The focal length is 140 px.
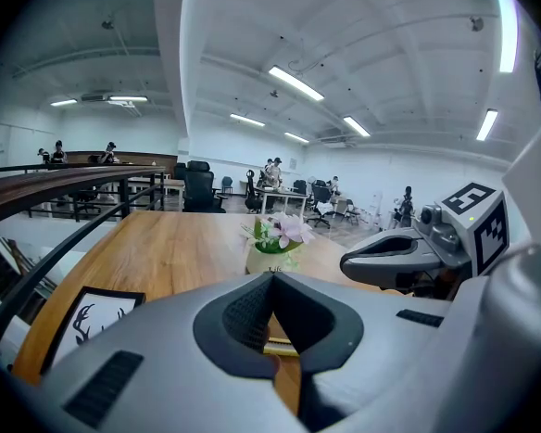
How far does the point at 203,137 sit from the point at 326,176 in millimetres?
5470

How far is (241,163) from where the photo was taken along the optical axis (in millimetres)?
5566

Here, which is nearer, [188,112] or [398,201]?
[188,112]

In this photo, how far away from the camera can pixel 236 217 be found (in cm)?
86.6

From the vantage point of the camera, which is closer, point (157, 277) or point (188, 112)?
point (157, 277)

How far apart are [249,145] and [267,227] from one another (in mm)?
6076

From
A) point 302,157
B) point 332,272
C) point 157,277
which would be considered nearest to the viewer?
point 157,277

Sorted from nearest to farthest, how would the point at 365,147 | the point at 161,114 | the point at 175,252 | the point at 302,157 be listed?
the point at 175,252 → the point at 161,114 → the point at 365,147 → the point at 302,157

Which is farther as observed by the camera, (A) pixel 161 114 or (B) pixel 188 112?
(A) pixel 161 114

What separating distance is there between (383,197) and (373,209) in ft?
1.690

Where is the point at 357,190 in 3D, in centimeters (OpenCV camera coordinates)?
(335.0, -96.8, 482.7)

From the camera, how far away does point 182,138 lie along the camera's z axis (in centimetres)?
424.7

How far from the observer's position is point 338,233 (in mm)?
3392

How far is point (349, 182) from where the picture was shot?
508.4 centimetres

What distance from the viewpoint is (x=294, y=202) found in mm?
5495

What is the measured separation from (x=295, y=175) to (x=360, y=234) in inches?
153.97

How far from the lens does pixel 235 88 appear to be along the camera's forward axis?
2.975 metres

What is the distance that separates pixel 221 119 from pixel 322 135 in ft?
14.350

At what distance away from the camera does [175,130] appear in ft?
13.264

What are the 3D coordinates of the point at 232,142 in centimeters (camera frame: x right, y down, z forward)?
(-155.8, -304.6, 519.5)

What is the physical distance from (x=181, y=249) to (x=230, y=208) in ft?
11.540

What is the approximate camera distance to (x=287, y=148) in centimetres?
602.3

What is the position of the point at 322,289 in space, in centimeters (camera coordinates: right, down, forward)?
(3.0, 4.2, 7.3)
